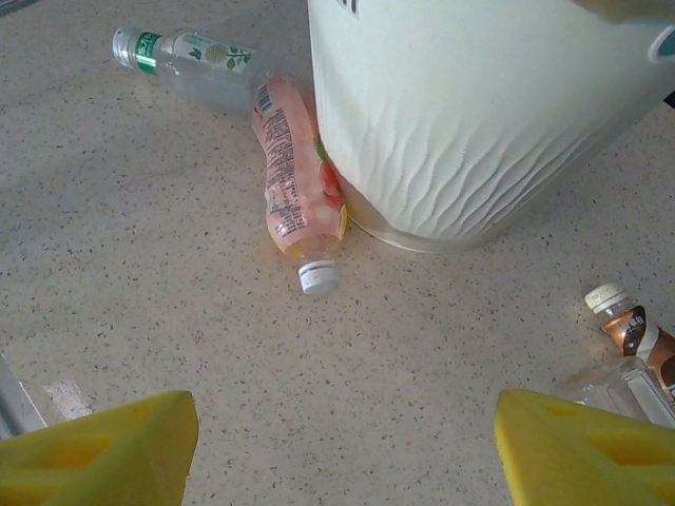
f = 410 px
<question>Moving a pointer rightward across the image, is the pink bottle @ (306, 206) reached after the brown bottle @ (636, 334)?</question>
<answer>no</answer>
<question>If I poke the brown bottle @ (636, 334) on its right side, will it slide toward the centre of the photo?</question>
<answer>yes</answer>
